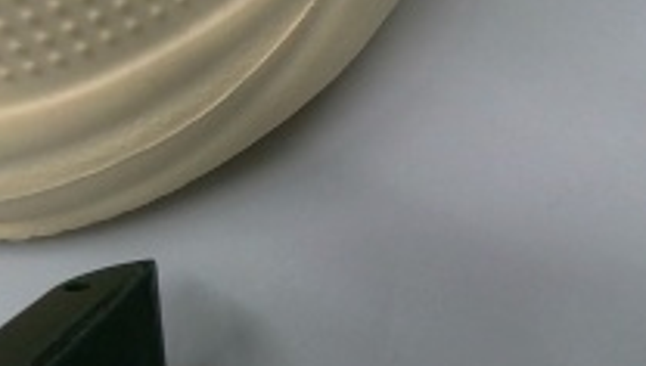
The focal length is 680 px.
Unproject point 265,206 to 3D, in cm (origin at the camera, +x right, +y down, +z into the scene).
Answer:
(-1.0, 0.4, 12.3)

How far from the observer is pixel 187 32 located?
0.092m

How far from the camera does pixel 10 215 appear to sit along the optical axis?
0.107 m

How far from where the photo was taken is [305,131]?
5.10 inches

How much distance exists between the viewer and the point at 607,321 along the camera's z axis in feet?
0.340

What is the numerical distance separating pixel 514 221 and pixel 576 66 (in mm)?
37

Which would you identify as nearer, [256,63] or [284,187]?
[256,63]

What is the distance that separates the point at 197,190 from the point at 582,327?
0.072 metres

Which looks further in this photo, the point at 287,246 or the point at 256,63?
the point at 287,246

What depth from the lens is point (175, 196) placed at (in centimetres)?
12.6

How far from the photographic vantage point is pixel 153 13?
89 mm

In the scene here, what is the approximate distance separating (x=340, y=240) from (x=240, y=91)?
3.3 centimetres

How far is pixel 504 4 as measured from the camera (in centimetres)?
13.9

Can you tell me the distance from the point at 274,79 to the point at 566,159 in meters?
0.055

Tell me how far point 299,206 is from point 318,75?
0.082 ft

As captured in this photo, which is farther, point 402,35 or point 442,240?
point 402,35

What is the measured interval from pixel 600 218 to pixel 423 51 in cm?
4.8

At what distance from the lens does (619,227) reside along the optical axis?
0.365 feet

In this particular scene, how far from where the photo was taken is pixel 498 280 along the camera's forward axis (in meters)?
0.109

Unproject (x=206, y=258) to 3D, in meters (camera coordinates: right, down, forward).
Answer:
(-0.020, 0.013, 0.119)

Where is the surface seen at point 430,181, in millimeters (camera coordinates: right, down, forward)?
(19, 0, 120)
